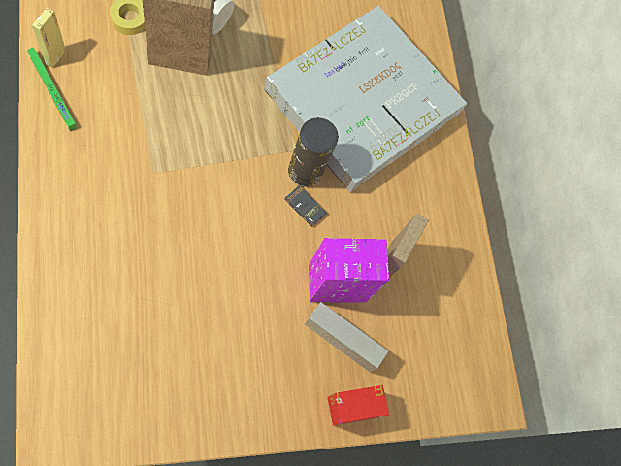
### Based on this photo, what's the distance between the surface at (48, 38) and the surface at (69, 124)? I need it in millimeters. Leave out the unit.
128

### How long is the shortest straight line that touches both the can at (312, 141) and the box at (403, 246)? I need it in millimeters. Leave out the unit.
143

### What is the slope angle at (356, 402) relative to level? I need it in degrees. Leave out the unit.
0

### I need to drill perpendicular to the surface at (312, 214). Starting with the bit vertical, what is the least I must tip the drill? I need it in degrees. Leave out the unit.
0

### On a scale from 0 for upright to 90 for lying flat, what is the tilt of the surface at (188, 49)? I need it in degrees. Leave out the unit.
0

